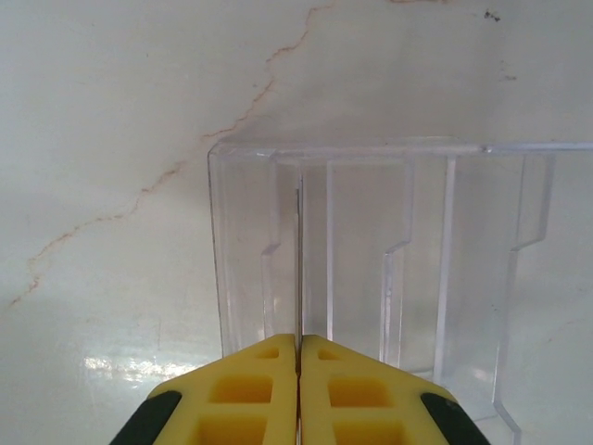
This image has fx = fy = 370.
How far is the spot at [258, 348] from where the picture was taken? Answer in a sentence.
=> The estimated depth of the spot at [258, 348] from the camera is 8.2 centimetres.
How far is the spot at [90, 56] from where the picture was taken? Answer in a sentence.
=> The estimated depth of the spot at [90, 56] from the camera is 11.6 centimetres.
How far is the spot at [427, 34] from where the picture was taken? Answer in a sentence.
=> The estimated depth of the spot at [427, 34] from the camera is 13.0 centimetres.
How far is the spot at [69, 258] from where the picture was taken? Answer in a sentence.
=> The estimated depth of the spot at [69, 258] from the camera is 12.8 centimetres.
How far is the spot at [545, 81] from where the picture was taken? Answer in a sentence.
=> The estimated depth of the spot at [545, 81] from the camera is 14.1 centimetres.
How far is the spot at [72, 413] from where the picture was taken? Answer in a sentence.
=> The estimated depth of the spot at [72, 413] from the camera is 14.1 centimetres.
